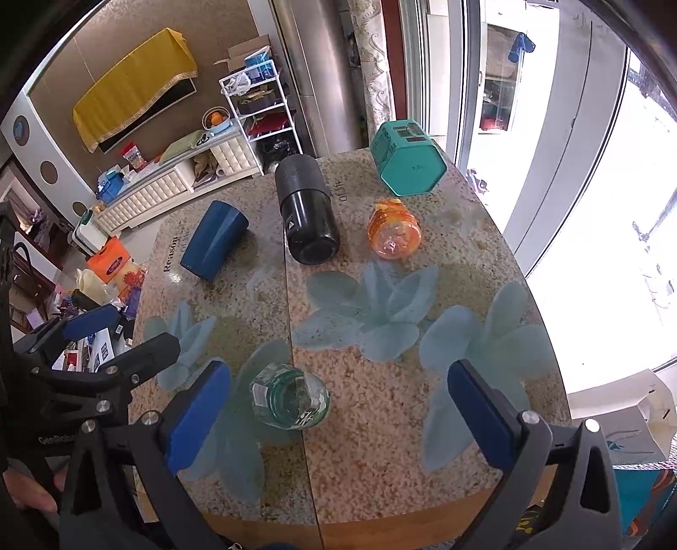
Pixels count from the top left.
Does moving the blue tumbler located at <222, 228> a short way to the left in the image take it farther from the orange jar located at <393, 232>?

yes

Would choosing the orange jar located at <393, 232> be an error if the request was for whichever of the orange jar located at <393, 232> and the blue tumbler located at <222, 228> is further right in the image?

no

